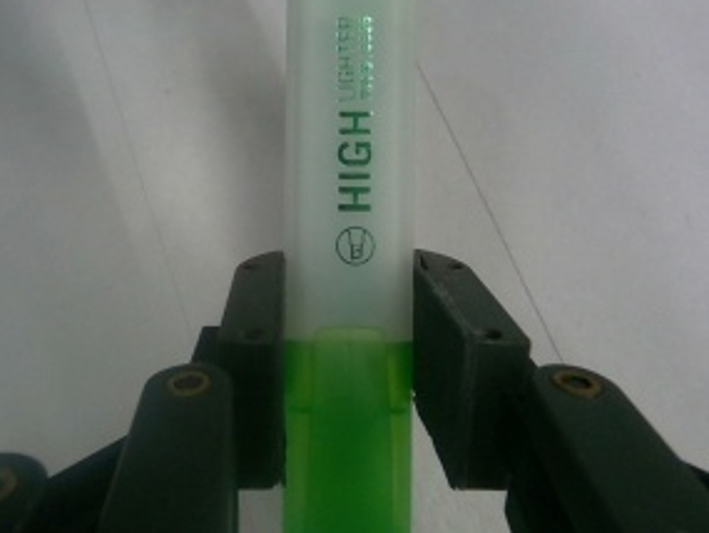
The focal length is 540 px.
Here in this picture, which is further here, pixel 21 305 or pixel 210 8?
pixel 210 8

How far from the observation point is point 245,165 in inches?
6.11

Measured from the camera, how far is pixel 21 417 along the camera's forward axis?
0.433 feet

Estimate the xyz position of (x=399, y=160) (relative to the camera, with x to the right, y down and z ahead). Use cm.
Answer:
(0.7, -1.6, 8.5)

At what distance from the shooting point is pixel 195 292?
0.474 ft

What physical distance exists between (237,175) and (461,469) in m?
0.106

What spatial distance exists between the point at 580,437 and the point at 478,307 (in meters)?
0.025

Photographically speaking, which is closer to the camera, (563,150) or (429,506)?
(429,506)

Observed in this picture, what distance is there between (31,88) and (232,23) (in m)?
0.065

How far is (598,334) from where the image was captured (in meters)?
0.152

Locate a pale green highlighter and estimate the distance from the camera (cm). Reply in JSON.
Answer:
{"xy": [347, 217], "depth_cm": 8.4}

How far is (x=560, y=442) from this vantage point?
63mm

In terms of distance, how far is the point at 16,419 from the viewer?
13.2cm

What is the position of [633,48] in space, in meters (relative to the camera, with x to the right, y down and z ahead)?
(0.086, -0.067, 0.176)

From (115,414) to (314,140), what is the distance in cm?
9.5

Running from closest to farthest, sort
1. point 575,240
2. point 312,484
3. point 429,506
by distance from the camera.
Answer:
1. point 312,484
2. point 429,506
3. point 575,240

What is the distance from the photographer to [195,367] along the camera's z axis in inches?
2.83

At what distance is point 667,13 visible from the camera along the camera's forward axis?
180 millimetres
